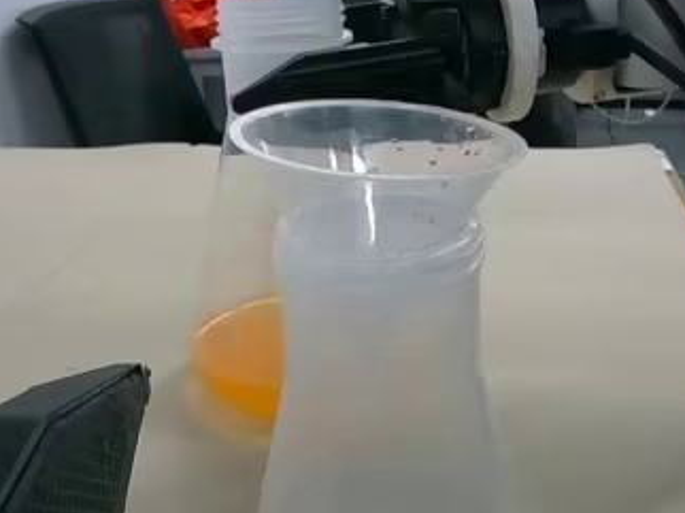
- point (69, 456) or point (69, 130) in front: Point (69, 456).
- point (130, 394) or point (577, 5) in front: Point (130, 394).
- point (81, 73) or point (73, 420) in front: Point (73, 420).
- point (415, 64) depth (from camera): 0.282 m.
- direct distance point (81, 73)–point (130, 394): 0.957 m.
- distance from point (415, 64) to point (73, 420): 0.225 m.
